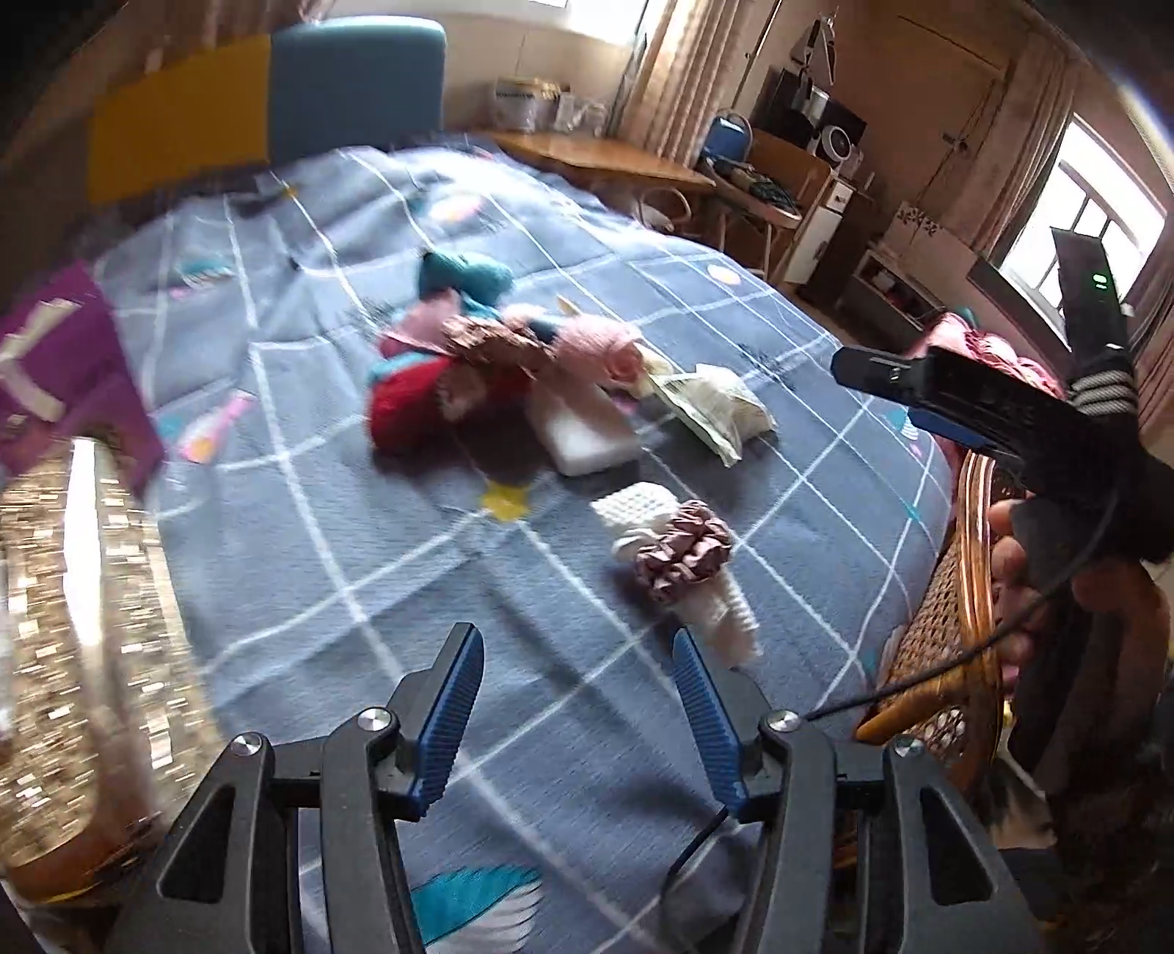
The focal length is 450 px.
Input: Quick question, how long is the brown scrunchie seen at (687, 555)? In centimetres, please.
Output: 5.0 cm
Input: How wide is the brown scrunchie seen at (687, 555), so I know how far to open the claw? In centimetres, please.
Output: 3.1 cm
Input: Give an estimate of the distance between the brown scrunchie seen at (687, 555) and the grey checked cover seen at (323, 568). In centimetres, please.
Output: 18.5 cm
